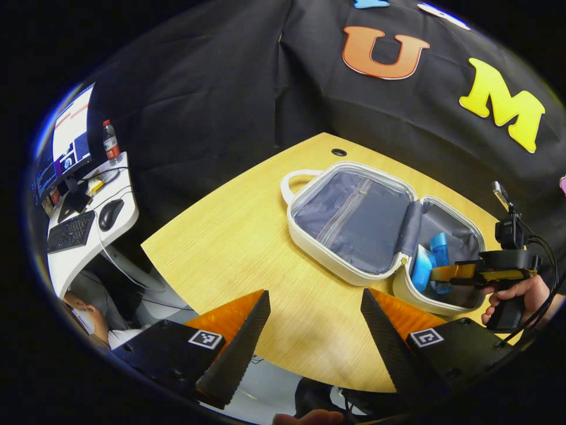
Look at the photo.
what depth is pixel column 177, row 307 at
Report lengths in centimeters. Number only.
79.0

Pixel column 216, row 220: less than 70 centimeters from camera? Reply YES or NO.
YES

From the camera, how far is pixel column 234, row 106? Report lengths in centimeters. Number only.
60.9

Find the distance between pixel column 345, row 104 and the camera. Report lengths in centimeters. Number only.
54.9

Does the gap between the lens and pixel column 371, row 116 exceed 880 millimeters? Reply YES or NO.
NO

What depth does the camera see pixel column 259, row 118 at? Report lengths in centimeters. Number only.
68.9

